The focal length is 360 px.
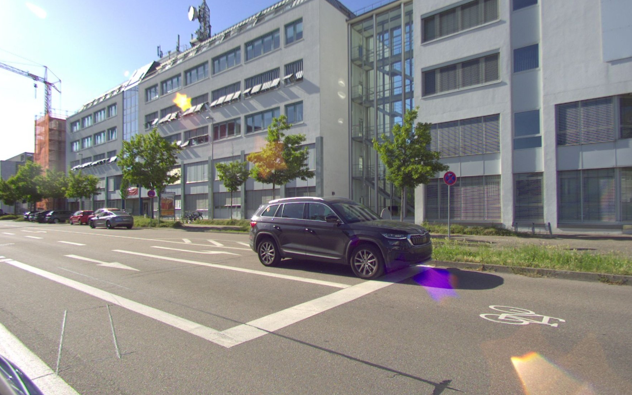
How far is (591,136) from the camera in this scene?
19023mm

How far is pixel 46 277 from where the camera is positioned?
25.8 feet

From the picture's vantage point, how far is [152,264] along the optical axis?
9419 mm

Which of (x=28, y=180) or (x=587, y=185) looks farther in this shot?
(x=28, y=180)

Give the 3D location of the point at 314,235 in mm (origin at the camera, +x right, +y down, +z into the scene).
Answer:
(-24, 821, 7860)

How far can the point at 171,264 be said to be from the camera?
9.54m

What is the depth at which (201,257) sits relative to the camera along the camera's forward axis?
35.7 ft

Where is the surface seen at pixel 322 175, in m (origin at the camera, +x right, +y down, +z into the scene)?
(0.48, -1.73, 29.37)

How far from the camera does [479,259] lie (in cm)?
813

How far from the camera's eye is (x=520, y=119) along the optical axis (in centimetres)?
2407

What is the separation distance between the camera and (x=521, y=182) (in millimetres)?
20774

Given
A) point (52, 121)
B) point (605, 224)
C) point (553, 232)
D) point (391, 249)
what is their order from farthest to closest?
point (52, 121)
point (553, 232)
point (605, 224)
point (391, 249)

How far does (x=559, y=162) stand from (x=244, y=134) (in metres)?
25.8

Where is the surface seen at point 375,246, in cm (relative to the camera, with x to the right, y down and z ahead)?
(117, 94, 712)

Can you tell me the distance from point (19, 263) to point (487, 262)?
12.6 m

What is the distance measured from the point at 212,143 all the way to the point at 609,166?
28.2 meters

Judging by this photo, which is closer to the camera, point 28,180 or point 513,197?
point 513,197

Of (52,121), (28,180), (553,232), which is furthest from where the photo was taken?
(52,121)

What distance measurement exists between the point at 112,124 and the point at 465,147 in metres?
51.8

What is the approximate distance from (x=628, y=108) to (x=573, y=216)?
8.03 meters

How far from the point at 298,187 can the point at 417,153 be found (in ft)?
43.6

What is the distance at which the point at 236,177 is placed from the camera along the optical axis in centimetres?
3003

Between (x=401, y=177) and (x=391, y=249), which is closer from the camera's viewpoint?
(x=391, y=249)
